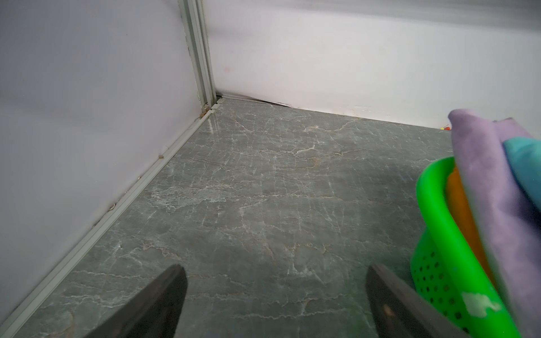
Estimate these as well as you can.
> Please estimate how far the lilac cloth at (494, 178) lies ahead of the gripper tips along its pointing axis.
Around 3.4 centimeters.
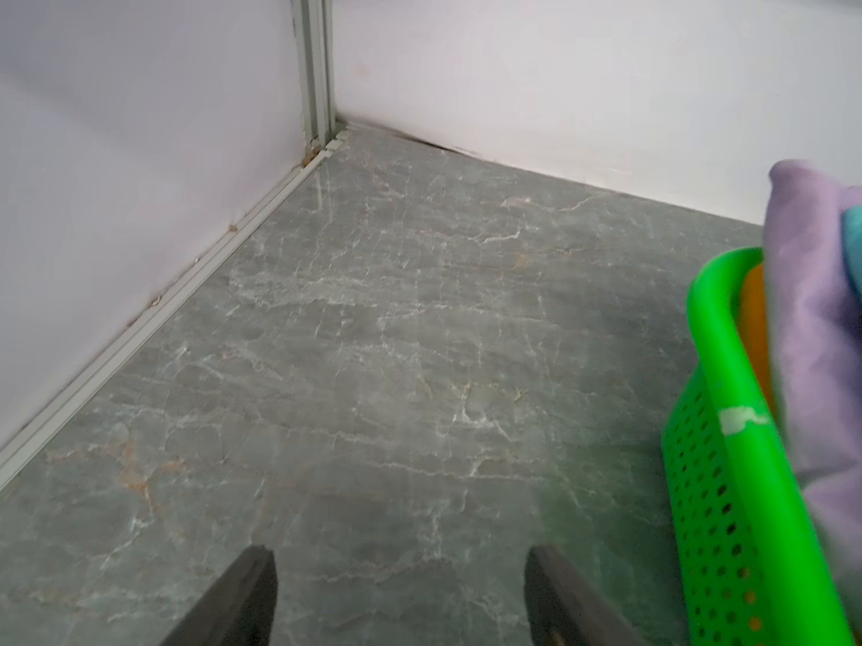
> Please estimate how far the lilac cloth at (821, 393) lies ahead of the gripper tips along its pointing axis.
Around 4.3 centimeters.
